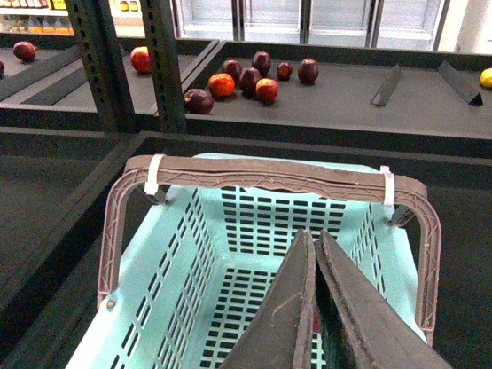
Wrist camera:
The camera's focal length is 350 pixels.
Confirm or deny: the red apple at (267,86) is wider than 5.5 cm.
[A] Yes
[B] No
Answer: A
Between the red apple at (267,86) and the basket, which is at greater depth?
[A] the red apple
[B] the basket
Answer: A
